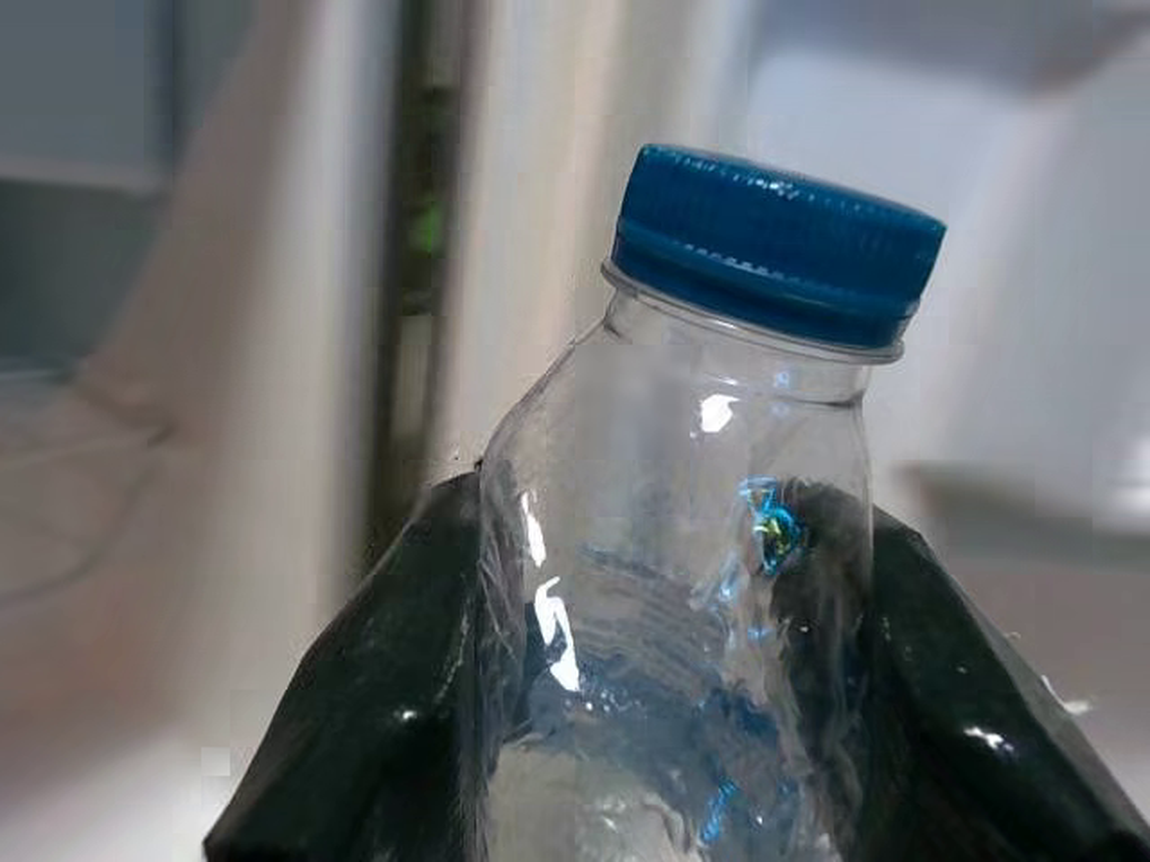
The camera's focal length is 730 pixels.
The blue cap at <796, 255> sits 6.4 centimetres from the camera.
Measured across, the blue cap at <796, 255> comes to 1.3 centimetres.
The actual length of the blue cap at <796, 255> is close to 2.9 centimetres.
